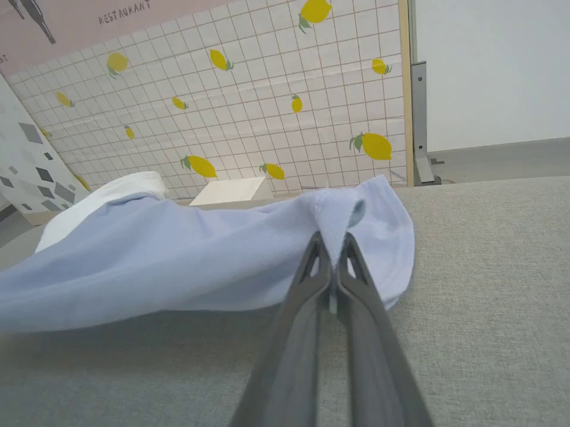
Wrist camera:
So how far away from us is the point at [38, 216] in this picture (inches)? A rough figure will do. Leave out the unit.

60

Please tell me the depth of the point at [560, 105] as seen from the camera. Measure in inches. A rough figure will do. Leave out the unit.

30

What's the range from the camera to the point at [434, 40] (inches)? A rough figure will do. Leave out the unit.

30

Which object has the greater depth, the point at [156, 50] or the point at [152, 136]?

point at [152, 136]

